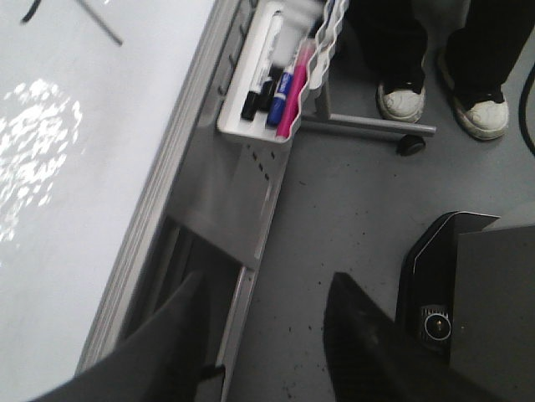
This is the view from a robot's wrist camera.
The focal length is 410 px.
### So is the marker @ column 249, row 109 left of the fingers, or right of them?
left

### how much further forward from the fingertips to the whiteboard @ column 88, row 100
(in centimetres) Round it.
17

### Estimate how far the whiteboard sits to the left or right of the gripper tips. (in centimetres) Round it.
11 left

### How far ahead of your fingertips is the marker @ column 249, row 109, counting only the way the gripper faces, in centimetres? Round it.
37

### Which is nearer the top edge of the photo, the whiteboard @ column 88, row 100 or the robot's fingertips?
the whiteboard @ column 88, row 100

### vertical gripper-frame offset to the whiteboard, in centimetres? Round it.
3 up

